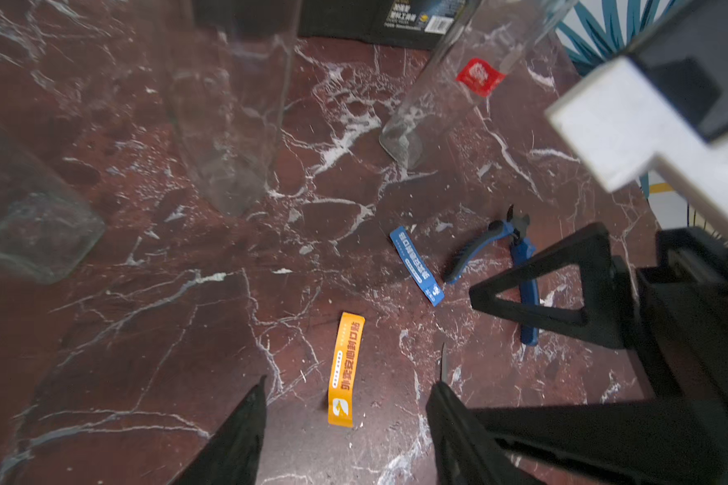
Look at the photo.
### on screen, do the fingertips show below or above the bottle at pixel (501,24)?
below

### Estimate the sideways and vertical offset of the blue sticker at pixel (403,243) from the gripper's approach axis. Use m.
right by 0.06 m, then down by 0.04 m

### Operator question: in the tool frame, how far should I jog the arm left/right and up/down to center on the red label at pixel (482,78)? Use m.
right by 0.10 m, then up by 0.09 m

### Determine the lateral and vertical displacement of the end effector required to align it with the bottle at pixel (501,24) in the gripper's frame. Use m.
right by 0.10 m, then up by 0.12 m

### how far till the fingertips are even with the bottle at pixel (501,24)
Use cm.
16 cm

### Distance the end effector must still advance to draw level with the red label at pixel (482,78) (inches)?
7 in

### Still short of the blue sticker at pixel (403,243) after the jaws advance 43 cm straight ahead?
nope

